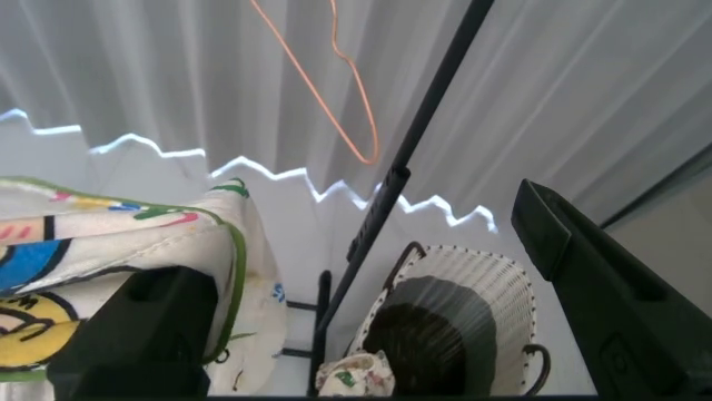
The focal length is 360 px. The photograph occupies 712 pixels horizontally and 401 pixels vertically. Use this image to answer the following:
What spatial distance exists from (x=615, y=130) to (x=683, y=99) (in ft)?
0.614

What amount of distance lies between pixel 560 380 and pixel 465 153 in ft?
2.724

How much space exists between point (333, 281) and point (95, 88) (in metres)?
0.983

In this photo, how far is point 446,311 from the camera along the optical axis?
1.061 metres

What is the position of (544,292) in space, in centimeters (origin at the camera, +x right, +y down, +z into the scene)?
(73.6, 35.9, 136.4)

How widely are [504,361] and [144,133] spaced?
1342 mm

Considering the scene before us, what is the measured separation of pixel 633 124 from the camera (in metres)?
1.169

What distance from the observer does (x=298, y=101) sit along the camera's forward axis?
1.121m

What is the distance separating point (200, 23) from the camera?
0.953m

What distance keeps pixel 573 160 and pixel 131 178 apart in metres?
1.578

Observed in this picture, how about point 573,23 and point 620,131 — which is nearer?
point 573,23

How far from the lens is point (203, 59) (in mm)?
1035

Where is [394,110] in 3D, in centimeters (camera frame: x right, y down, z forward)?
(13.2, -27.8, 113.7)

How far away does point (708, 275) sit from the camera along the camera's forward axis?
3.224ft

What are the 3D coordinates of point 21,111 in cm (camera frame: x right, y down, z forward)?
(-115.4, -30.1, 123.9)

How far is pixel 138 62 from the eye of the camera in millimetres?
1066

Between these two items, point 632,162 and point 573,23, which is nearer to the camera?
point 573,23

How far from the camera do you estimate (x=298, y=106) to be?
1.133m

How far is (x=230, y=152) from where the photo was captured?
1303 millimetres

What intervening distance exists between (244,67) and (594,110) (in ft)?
3.573

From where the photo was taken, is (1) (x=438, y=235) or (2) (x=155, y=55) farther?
(1) (x=438, y=235)
